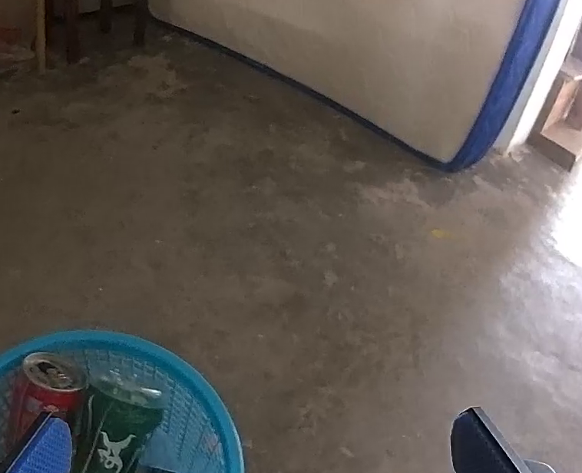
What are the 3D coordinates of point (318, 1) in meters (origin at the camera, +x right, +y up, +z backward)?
(0.083, 0.667, -1.218)

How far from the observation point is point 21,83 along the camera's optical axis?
47.48 inches

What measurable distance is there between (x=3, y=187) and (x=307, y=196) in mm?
631

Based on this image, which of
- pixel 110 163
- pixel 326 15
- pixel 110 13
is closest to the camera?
pixel 110 163

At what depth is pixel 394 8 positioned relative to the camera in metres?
1.087

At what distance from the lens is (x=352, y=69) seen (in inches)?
48.83

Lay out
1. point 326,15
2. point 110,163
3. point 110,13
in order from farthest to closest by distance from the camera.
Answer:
point 110,13, point 326,15, point 110,163

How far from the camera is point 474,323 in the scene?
783 millimetres

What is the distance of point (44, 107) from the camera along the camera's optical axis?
3.615 feet

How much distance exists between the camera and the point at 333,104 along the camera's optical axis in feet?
4.365

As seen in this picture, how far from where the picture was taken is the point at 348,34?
1203 mm

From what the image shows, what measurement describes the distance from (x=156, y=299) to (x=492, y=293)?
618 mm

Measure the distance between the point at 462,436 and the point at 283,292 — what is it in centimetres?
66.0

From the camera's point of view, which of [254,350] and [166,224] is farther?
[166,224]

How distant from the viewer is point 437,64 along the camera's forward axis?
1.075 metres

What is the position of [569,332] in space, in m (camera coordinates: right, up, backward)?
(0.561, -0.176, -0.815)

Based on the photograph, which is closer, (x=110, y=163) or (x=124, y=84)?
(x=110, y=163)

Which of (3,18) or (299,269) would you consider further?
(3,18)

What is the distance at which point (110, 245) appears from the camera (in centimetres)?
76.4

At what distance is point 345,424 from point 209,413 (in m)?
0.296

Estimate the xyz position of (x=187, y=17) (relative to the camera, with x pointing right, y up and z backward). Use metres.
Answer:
(-0.365, 0.818, -1.584)

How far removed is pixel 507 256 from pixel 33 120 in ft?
3.853

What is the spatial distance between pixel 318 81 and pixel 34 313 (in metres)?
1.012
